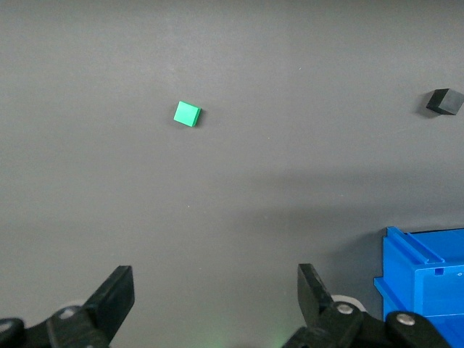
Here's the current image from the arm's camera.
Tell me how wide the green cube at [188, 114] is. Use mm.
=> About 41 millimeters, judging by the image.
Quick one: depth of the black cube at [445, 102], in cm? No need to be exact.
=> Around 47 centimeters.
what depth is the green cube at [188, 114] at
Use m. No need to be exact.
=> I'd estimate 0.50 meters.
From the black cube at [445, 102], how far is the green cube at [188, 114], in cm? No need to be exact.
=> Roughly 44 centimeters.
